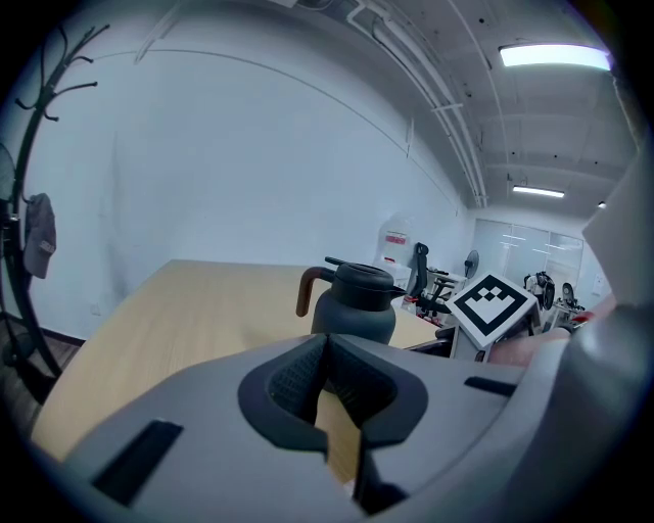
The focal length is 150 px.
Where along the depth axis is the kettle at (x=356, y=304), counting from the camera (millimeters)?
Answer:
The kettle at (x=356, y=304) sits about 215 mm away.
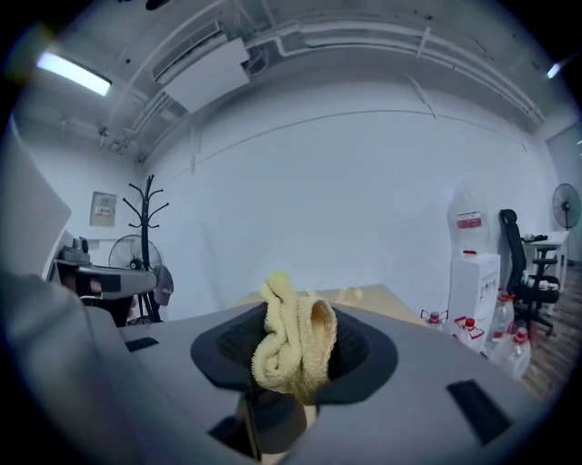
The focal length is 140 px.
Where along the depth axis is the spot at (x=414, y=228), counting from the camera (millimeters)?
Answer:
The spot at (x=414, y=228) sits about 812 mm away.
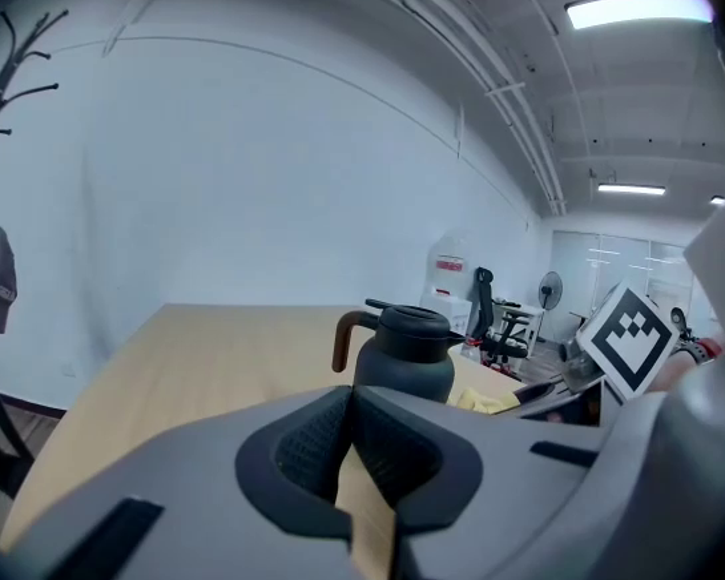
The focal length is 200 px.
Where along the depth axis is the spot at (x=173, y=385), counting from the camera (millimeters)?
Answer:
The spot at (x=173, y=385) sits about 296 mm away.
